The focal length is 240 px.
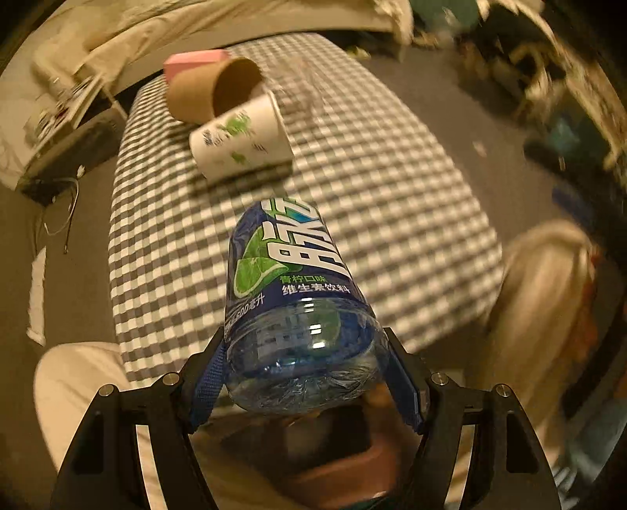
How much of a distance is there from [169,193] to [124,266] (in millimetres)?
88

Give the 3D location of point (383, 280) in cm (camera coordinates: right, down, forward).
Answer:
(6.2, 0.9, 18.4)

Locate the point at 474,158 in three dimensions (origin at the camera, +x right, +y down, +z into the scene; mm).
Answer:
(798, -521, 841)

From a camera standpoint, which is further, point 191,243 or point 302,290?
point 191,243

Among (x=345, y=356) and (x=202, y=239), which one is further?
(x=202, y=239)

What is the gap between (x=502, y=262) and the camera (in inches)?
7.29

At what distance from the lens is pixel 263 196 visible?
208 millimetres

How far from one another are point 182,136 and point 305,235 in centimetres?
23.7

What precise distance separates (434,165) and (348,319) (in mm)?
221

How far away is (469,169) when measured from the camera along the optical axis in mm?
820

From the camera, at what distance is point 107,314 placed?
0.397 m

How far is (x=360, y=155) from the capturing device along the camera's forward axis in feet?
0.719

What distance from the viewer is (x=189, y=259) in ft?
0.633

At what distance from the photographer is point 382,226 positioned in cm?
19.7

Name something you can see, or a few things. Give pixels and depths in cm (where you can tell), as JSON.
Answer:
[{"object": "pink box", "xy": [192, 63]}, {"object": "clear glass", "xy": [301, 91]}, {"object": "brown paper cup", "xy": [213, 91], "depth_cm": 16.5}, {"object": "checked table", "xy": [392, 188], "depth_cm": 20.8}, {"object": "blue drink bottle", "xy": [290, 283], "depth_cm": 9.6}]

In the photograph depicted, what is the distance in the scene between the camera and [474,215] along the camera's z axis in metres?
0.199

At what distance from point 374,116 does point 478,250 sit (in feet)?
0.624
